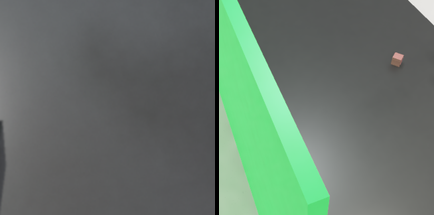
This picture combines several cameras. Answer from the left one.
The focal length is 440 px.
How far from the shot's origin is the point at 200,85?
429mm

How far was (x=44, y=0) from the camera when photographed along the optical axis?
0.358m

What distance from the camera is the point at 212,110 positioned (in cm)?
45.0

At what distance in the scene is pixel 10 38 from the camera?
0.376 m

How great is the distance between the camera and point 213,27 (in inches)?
15.44
